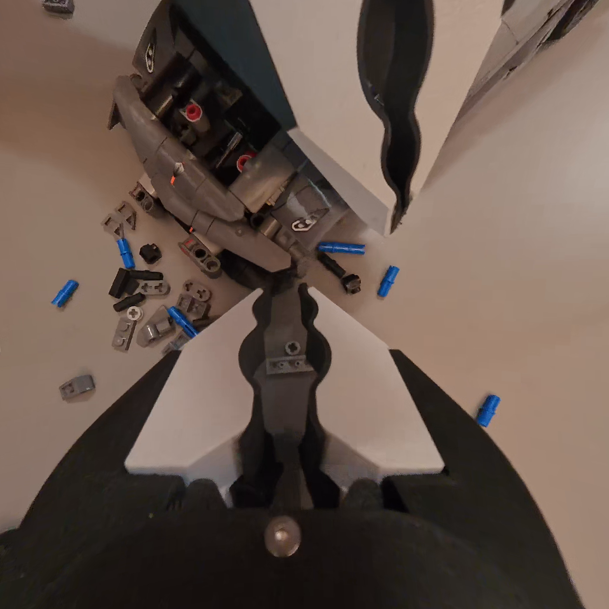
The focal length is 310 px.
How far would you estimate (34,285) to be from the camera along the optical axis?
165 millimetres

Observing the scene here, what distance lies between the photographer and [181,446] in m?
0.06

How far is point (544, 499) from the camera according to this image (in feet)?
0.49

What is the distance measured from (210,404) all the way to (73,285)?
0.14 m

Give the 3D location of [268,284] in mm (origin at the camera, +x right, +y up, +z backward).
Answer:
(-20, 10, -163)

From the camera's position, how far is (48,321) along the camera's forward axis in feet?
0.53

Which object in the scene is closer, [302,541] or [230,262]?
[302,541]

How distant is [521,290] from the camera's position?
0.536ft

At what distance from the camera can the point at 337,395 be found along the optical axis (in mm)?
79

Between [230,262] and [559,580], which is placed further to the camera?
[230,262]

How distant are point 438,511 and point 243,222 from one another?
0.12m

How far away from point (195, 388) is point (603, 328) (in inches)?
7.51

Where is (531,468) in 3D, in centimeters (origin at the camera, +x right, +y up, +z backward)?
(10.6, -7.8, -15.1)

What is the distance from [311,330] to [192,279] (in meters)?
0.09

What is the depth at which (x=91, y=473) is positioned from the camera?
0.06 meters

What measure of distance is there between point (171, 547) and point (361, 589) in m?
0.03

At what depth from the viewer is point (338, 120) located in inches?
3.36

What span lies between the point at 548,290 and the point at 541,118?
0.09m

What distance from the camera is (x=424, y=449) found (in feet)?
0.22

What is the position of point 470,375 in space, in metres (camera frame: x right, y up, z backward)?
(0.080, -0.035, -0.158)

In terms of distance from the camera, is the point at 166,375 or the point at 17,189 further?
the point at 17,189

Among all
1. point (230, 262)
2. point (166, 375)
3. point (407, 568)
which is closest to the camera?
point (407, 568)

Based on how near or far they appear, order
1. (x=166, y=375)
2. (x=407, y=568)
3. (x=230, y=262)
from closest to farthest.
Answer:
(x=407, y=568) → (x=166, y=375) → (x=230, y=262)
